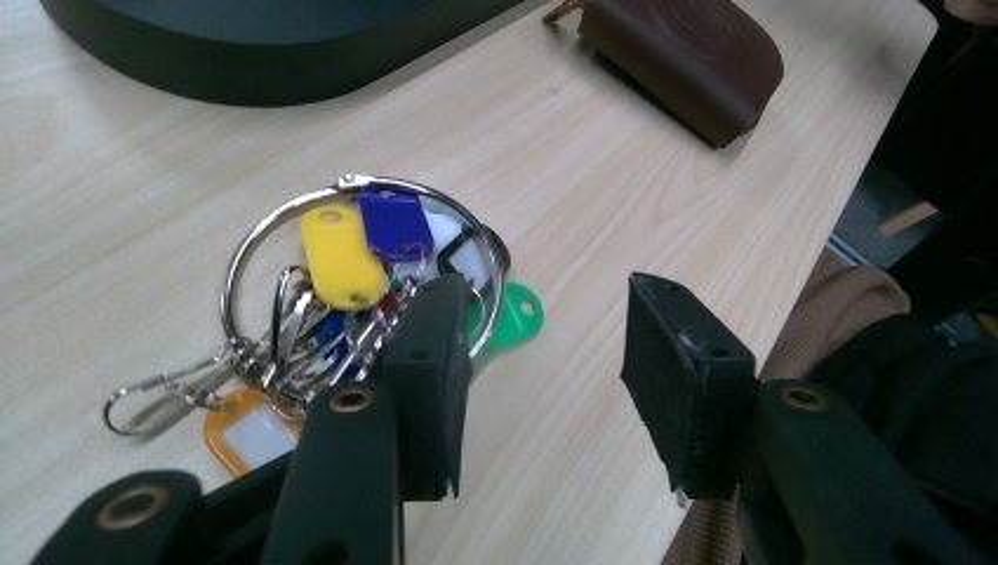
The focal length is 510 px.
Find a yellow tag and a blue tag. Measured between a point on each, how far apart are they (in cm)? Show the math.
Yellow tag: at (340, 253), depth: about 15.8 cm
Blue tag: at (394, 220), depth: about 17.2 cm
Difference across the image: about 1.8 cm
Depth difference = 17.2 - 15.8 = 1.4 cm
Total distance = sqrt(difference across the image^2 + depth difference^2) = sqrt(1.8^2 + 1.4^2) = 2.3 cm
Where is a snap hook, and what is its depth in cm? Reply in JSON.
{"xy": [158, 394], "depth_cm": 14.4}
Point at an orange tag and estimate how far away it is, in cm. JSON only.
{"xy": [250, 429], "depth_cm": 14.6}
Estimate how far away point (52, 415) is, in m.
0.135
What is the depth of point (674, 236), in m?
0.228
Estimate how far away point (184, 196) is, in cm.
17.1
